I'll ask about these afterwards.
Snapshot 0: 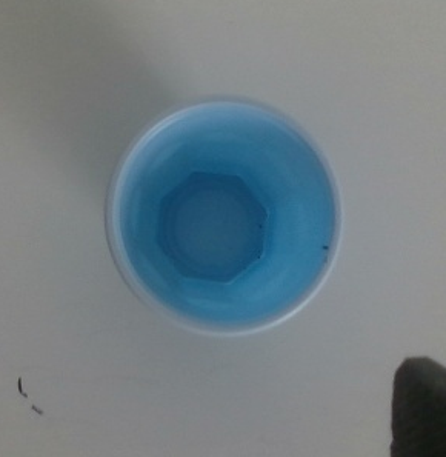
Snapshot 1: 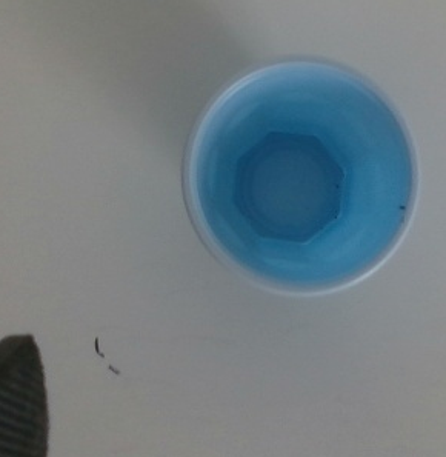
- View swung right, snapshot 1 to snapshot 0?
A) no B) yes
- B) yes
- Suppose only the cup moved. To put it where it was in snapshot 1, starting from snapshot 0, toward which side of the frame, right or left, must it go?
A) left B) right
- B) right
